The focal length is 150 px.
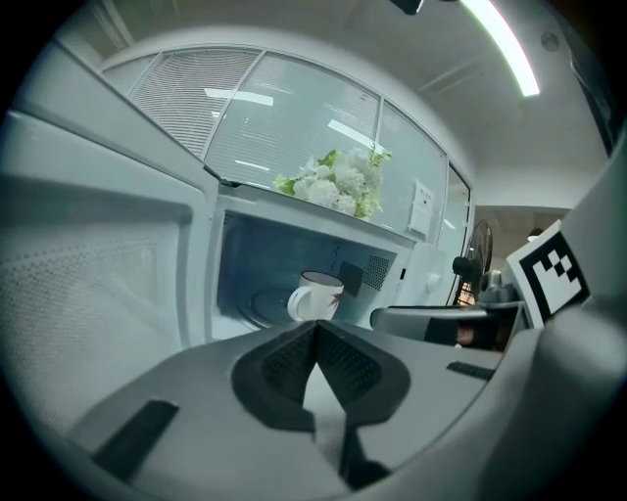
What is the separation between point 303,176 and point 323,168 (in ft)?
0.106

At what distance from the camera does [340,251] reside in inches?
17.47

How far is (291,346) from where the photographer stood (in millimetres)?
69

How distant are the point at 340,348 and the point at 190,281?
0.141 meters

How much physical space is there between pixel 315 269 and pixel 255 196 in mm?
348

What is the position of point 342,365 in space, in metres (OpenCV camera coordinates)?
(0.016, 0.065, 0.070)

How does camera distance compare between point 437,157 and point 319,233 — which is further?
point 437,157

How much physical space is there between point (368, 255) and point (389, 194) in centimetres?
99.0

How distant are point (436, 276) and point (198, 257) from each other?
1.230 ft

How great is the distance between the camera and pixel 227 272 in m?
0.350

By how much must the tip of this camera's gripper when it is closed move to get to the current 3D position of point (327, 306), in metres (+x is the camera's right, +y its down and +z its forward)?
(0.013, 0.037, 0.115)

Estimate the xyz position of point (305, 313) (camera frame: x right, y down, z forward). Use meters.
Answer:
(-0.015, 0.101, 0.224)

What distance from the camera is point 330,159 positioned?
21.2 centimetres

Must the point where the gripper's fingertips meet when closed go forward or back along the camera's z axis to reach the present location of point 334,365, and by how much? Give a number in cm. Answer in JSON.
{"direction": "back", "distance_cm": 3.4}

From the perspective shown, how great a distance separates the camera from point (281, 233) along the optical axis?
42.7 cm

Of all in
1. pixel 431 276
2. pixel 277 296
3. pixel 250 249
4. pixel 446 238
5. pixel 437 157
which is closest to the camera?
pixel 431 276

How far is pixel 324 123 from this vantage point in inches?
32.79

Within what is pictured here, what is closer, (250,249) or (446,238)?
(250,249)

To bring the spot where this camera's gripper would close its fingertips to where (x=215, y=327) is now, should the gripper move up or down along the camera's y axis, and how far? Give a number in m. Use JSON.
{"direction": "down", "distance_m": 0.065}

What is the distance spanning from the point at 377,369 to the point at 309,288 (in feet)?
0.571

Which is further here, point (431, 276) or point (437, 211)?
point (437, 211)

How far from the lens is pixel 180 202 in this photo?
0.271ft

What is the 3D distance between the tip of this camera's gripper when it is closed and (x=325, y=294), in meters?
0.111

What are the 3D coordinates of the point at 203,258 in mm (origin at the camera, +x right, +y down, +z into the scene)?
(-116, 9, 134)

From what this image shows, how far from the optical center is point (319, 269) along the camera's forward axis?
479mm

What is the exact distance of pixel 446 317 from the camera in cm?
7.5

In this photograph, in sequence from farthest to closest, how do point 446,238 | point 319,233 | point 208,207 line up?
point 446,238 → point 319,233 → point 208,207
